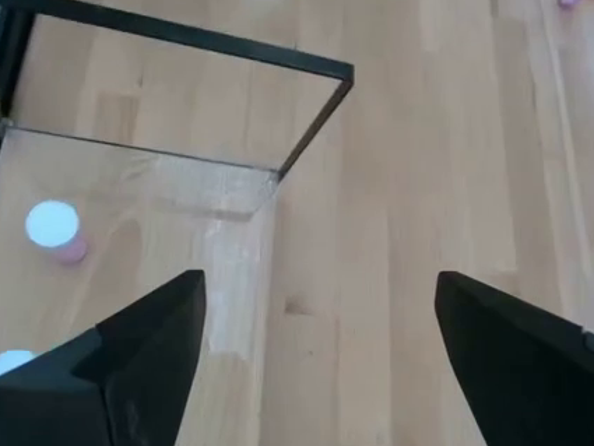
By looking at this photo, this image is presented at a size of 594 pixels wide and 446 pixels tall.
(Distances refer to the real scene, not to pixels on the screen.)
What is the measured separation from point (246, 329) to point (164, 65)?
249mm

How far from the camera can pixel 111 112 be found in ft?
1.24

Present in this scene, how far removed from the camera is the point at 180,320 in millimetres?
91

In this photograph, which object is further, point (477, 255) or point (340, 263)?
point (477, 255)

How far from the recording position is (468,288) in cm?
9.8

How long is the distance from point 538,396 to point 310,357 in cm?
30.9

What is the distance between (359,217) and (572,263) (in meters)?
0.24

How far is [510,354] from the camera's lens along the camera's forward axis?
8.2 centimetres

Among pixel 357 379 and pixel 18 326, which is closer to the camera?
pixel 18 326

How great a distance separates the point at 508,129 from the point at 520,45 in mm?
123

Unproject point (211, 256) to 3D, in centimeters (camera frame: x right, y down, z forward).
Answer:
(-6.1, 2.4, 32.4)

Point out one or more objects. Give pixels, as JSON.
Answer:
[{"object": "clear panel", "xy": [151, 181]}]

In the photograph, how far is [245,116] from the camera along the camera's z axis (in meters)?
0.41

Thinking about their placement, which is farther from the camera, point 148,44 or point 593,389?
point 148,44

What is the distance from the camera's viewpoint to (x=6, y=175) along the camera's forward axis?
0.968 ft

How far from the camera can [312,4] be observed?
0.47 meters

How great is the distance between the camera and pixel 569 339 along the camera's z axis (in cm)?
7.6

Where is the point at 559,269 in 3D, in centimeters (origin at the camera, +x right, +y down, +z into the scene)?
(26.6, 4.7, 47.3)
